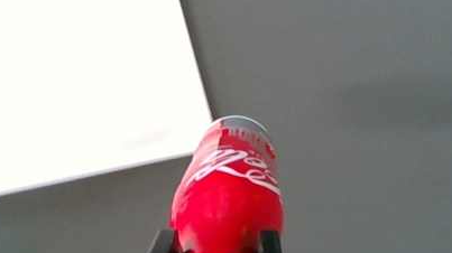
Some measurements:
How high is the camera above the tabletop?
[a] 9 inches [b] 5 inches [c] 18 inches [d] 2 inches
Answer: c
